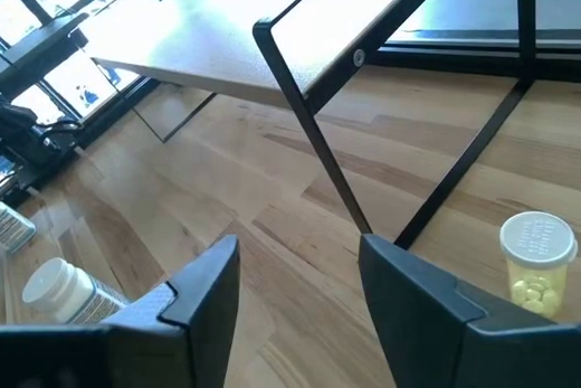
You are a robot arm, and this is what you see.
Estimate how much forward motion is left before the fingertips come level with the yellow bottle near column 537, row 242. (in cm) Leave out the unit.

4.4

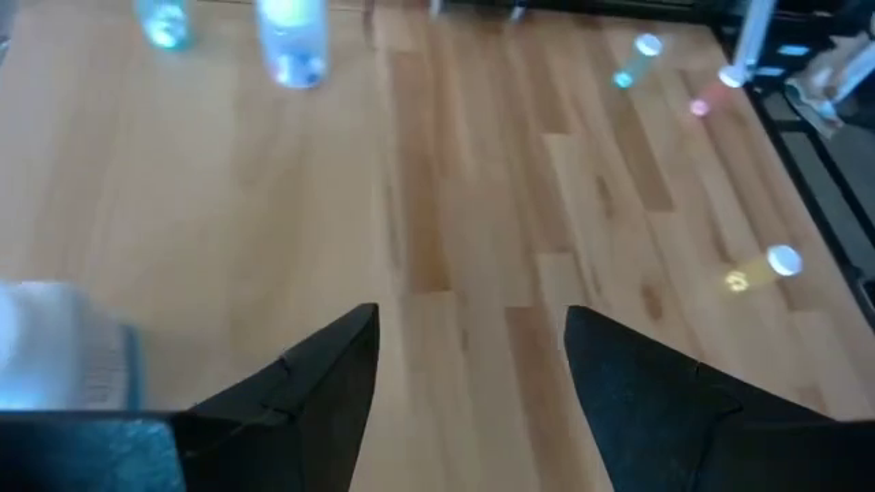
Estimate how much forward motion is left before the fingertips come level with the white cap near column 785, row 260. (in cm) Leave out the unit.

27.7

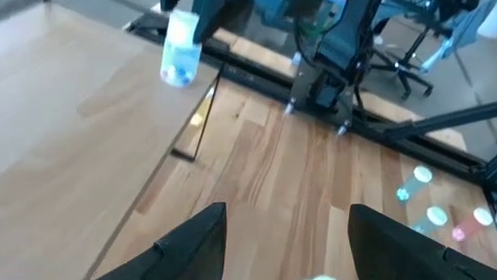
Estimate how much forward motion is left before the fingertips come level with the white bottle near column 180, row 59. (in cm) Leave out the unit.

22.5

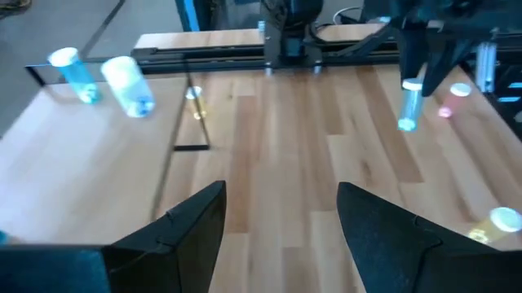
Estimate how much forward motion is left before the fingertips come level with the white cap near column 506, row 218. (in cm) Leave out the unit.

15.5

